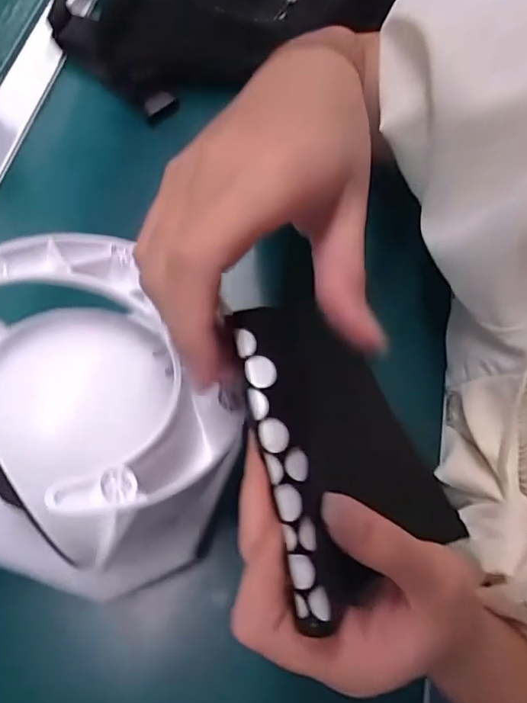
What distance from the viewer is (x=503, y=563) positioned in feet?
0.828

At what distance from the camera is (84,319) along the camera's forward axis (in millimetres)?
212

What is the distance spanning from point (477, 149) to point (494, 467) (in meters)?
0.160

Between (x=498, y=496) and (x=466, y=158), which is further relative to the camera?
(x=498, y=496)

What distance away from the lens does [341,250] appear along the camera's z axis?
163 millimetres

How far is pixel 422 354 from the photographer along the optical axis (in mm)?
354

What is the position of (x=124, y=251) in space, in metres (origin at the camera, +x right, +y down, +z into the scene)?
(-0.062, -0.046, 0.223)

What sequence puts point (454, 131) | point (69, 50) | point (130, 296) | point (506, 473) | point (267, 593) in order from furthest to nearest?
point (69, 50), point (506, 473), point (454, 131), point (130, 296), point (267, 593)

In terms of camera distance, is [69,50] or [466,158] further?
[69,50]

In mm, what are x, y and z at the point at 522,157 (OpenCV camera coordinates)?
(115, -89, 233)

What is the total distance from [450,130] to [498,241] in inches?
2.28

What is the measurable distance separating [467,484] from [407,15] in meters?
0.248

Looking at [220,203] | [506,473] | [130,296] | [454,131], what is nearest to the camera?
[220,203]

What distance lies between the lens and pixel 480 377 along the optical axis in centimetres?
28.9

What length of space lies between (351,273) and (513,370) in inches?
5.76

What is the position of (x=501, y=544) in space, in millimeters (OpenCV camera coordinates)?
(111, 89, 257)

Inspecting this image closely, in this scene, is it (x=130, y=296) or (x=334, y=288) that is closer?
(x=334, y=288)

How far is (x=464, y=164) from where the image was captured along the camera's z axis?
0.802 ft

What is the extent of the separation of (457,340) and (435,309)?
0.049 metres

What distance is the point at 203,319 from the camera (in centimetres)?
14.1

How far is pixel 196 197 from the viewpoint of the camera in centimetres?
15.4

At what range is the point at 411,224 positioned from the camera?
14.00 inches
